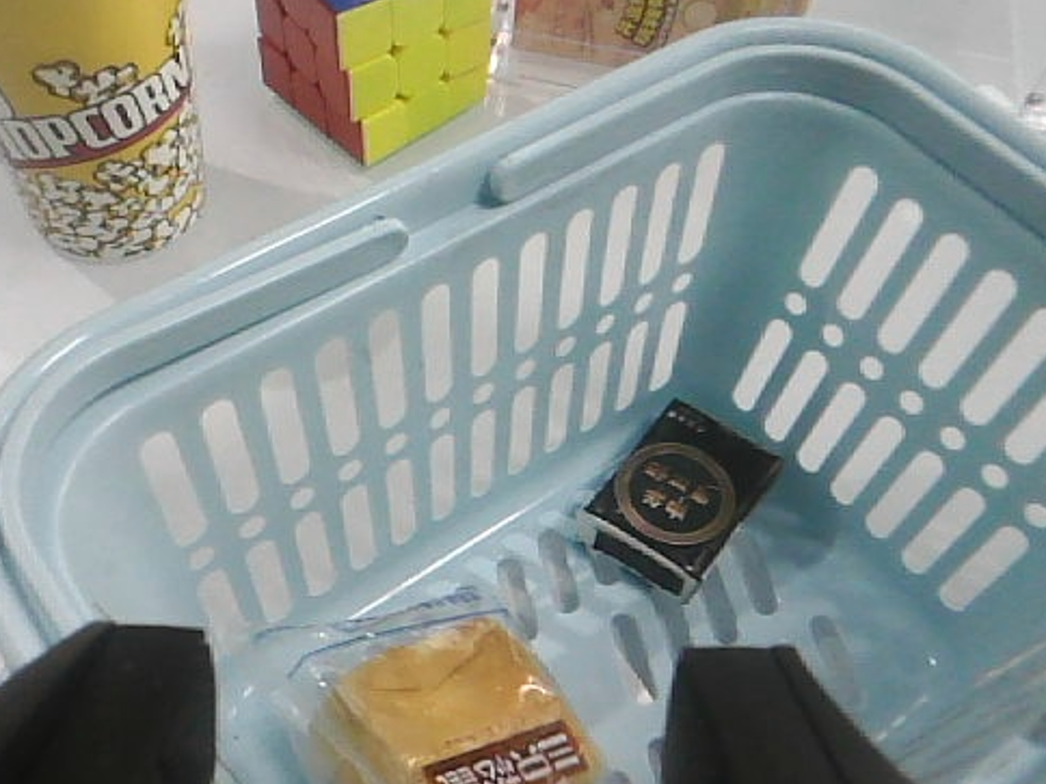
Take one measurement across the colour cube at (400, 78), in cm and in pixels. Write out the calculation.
Real size ≈ 12.0 cm
Opposite edges: (264, 78), (485, 78)
Size in the image = 485 - 264 = 221 px
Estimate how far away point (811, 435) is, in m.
0.428
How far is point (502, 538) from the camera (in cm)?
44.2
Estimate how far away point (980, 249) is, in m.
0.332
